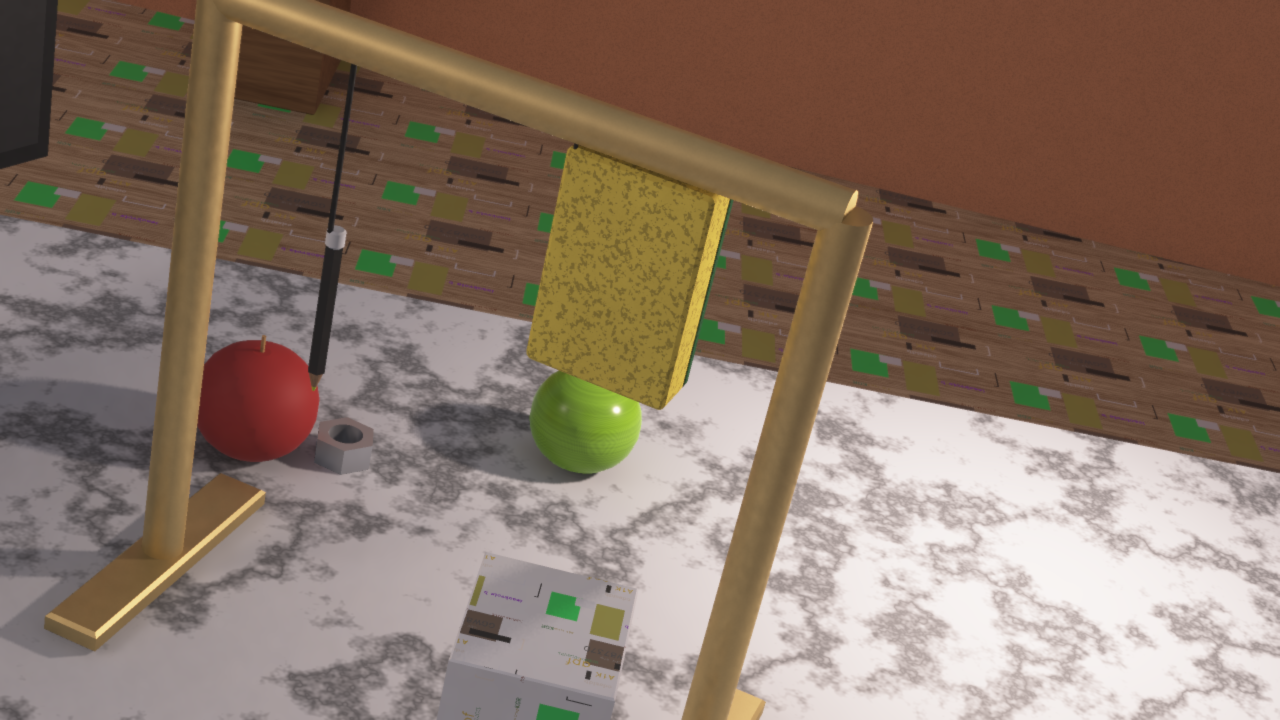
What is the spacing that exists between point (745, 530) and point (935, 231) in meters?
2.737

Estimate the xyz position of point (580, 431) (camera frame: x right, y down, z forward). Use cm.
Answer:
(-3.5, 4.2, 118.0)

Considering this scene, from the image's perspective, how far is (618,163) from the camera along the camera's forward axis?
0.859m

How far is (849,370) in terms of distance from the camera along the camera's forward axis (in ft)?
10.026

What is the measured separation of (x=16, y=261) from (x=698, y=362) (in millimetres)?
457

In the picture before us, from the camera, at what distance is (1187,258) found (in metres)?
3.679

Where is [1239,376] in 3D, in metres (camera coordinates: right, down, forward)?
(0.999, 0.027, 3.319)

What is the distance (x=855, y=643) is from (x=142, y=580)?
393 mm

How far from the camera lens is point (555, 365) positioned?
91.1 cm

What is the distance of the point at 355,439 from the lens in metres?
1.183

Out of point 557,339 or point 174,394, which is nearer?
point 557,339

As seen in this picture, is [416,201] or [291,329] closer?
[291,329]

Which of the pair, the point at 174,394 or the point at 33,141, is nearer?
the point at 174,394

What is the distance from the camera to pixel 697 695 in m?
0.947

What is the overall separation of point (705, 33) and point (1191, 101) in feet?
2.864

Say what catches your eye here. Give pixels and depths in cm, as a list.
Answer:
- nut [344,445]: 116.0 cm

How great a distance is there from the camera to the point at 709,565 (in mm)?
1161

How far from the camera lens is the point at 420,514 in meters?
1.146
